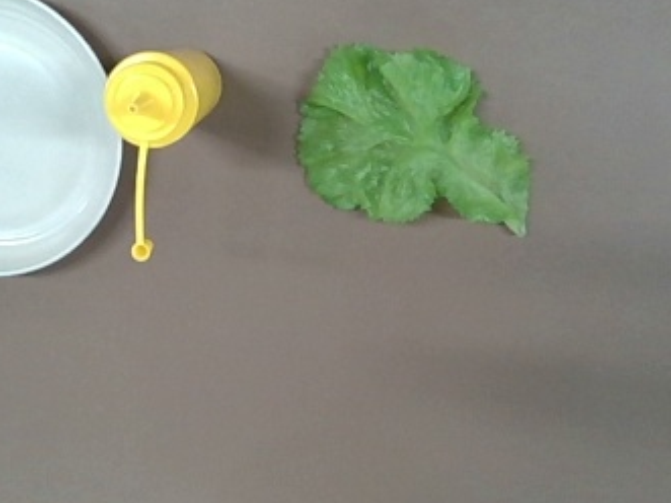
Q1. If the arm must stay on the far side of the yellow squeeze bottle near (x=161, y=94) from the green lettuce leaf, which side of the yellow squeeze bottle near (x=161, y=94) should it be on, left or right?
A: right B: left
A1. B

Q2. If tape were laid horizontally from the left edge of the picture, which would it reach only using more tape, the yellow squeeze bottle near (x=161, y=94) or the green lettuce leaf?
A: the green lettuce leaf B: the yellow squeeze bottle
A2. A

